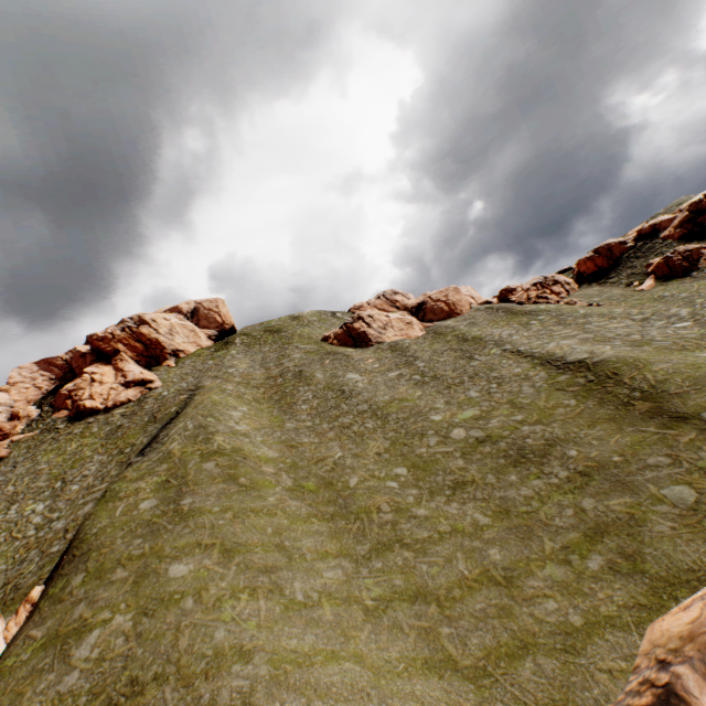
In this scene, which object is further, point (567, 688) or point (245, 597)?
point (245, 597)

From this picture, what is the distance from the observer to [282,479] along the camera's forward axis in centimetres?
2583

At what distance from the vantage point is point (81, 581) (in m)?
18.4

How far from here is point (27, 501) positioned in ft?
119

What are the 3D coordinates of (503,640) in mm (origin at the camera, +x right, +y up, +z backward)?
(5715, -10907, -13398)

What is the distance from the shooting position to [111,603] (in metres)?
16.0

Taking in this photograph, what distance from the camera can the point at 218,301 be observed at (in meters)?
76.1

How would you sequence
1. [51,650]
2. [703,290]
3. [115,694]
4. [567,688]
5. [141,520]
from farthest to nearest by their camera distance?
[703,290]
[141,520]
[51,650]
[115,694]
[567,688]

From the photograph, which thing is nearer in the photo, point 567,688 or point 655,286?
point 567,688

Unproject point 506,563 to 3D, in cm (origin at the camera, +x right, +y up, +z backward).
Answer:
(721, -985, -1655)

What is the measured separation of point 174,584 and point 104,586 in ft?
12.7

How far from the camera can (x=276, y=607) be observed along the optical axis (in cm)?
1506

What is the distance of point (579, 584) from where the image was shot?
1473 centimetres

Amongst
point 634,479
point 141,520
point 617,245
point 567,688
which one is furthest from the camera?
point 617,245

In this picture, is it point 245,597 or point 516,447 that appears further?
point 516,447

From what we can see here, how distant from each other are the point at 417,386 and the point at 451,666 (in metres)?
26.3

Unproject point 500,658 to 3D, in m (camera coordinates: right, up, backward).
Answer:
(5.36, -11.11, -12.86)

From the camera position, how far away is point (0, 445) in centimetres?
4847

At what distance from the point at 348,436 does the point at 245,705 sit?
20.9 meters

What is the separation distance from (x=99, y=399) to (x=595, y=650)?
203 feet

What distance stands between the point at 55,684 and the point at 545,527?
2163cm

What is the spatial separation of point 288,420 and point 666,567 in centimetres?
2941

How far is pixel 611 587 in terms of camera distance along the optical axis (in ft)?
46.6
